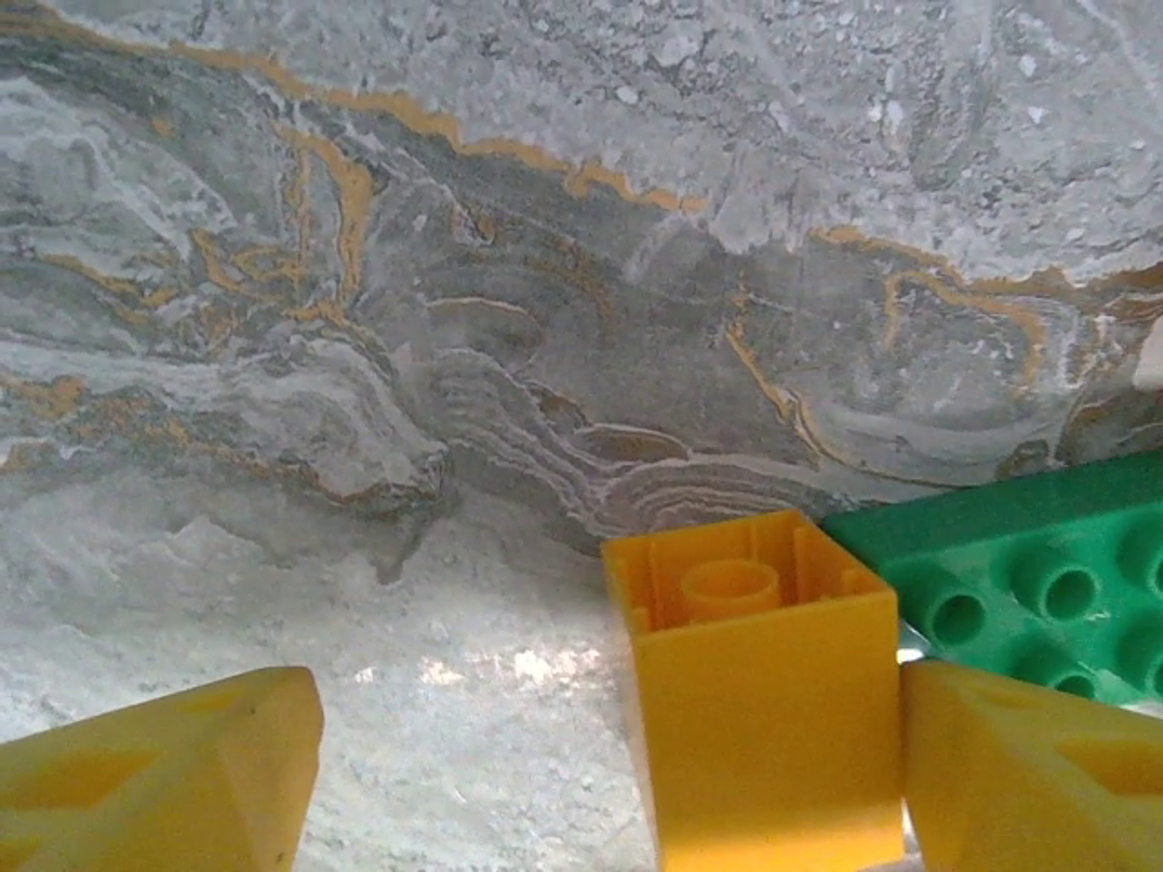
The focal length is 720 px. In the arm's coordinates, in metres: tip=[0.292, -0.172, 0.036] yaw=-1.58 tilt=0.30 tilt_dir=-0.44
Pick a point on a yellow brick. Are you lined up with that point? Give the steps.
Yellow brick: pixel (764, 691)
Going straight down, the gripper lands at: (582, 633)
Gap right in the picture ≈ 0.018 m
Gap up in the picture ≈ 0.006 m (as if seen from straight overhead; perspective puts the point's pixel below the landing spot)
Picture right, in the arm's axes = (cos(yaw), sin(yaw)) = (cos(-1.58), sin(-1.58)) = (-0.009, -1.000)
Picture up, in the arm's axes = (-sin(yaw), cos(yaw)) = (1.000, -0.009)
Move = gap right × picture right + gap up × picture up = 0.018 × (-0.009, -1.000) + 0.006 × (1.000, -0.009) = (0.006, -0.018) m
Target = tip + move = (0.292, -0.172) + (0.006, -0.018) = (0.298, -0.190) m
Distance to move = √(0.006² + (-0.018)²) = 0.019 m
Lined up (within 0.02 m)? 0.019 < 0.02, so yes
